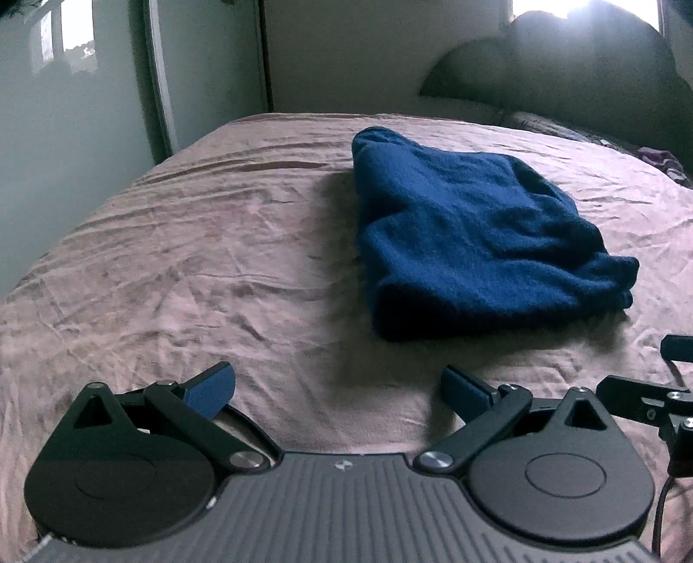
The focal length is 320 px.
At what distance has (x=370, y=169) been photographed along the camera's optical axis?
25.7 cm

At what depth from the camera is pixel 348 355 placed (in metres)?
0.166

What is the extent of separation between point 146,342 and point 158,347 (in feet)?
0.039

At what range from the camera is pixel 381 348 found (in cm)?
16.8

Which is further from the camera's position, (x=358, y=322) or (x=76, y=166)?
(x=76, y=166)

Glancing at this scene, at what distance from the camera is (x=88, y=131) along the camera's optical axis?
541 mm

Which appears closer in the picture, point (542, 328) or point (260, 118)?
point (542, 328)

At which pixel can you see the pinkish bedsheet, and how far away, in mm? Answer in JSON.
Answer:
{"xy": [208, 268], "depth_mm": 232}

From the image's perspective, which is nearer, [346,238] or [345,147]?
[346,238]

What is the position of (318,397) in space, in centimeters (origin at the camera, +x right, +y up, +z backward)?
(-1.1, -5.0, -14.7)

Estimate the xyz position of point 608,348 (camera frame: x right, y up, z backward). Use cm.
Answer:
(16.9, -3.7, -15.0)

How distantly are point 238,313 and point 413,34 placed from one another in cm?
155.8

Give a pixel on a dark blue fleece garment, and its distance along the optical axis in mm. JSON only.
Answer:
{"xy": [472, 242], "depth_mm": 209}

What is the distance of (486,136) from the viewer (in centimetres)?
54.8

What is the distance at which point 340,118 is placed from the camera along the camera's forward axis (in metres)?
0.646

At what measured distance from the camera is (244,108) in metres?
1.250

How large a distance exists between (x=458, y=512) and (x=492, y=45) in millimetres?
1691

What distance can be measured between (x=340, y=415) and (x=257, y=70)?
1.656 m

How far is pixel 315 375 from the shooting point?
0.158 meters

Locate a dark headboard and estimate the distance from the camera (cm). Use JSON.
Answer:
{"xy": [554, 73], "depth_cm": 103.2}
